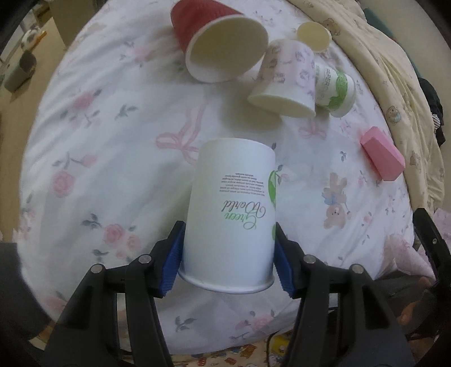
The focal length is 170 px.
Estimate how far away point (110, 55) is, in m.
0.125
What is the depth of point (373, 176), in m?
0.248
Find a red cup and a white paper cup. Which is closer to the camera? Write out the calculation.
Red cup: pixel (221, 42), depth ≈ 12.6 cm
White paper cup: pixel (230, 221), depth ≈ 8.4 cm
Compare the depths: 8.4 < 12.6
Closer to the camera: white paper cup
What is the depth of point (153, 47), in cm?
15.3
